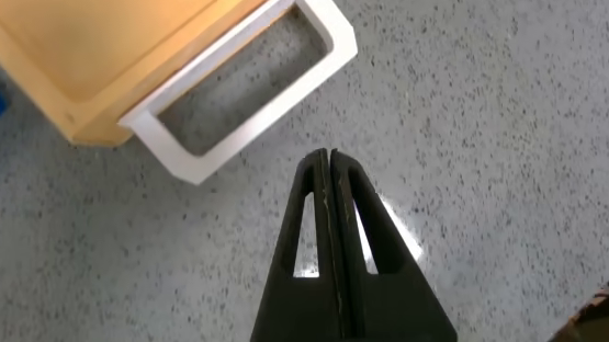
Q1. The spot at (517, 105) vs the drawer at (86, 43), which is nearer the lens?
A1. The drawer at (86, 43).

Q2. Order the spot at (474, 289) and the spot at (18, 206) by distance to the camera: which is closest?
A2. The spot at (18, 206).

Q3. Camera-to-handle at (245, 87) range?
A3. Approximately 25.9 cm.

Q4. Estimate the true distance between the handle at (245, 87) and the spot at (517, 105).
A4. Approximately 22.1 cm.

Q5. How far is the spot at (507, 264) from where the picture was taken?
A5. Approximately 29.7 cm.

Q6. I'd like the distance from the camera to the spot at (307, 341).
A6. Approximately 6.9 cm.

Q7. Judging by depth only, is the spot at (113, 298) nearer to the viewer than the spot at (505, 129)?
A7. Yes.

